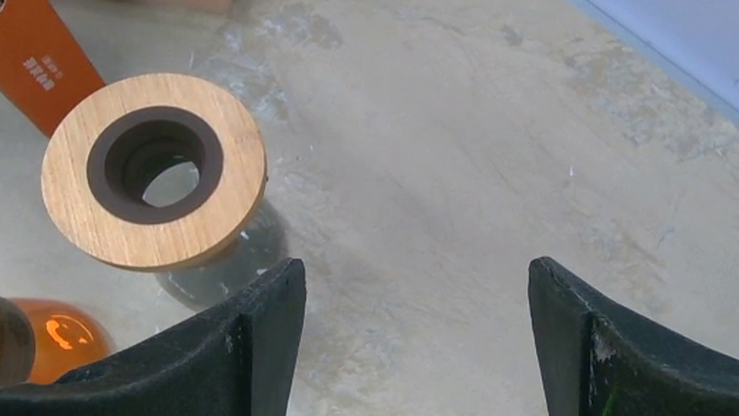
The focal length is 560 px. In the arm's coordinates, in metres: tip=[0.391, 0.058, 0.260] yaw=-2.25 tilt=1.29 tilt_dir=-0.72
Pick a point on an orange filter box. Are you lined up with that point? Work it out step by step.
Orange filter box: at (21, 46)
Spot straight below the gripper: (373, 372)
Gap right in the picture ~ -0.221 m
Gap up in the picture ~ 0.175 m
Picture right, in the arm's axes = (cos(yaw), sin(yaw)) = (cos(-2.25), sin(-2.25)) = (-0.628, -0.778)
Picture up, in the arm's axes = (-sin(yaw), cos(yaw)) = (0.778, -0.628)
Move = gap right * picture right + gap up * picture up = -0.221 * (-0.628, -0.778) + 0.175 * (0.778, -0.628) = (0.275, 0.062) m
Target = tip + move = (0.391, 0.058) + (0.275, 0.062) = (0.666, 0.120) m
Length of the move = sqrt(0.275**2 + 0.062**2) = 0.282 m
Lined up (within 0.02 m)? 0.282 >= 0.02, so no
